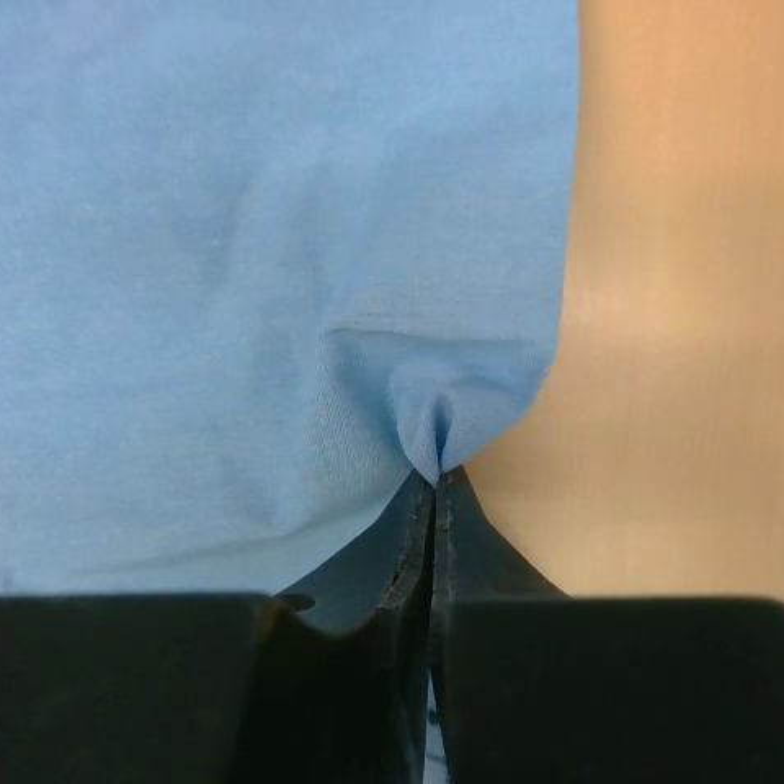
lateral gap from the gripper to the blue cloth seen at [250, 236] ... Left 4.8 centimetres.
estimated depth of the blue cloth ... 16.4 centimetres.
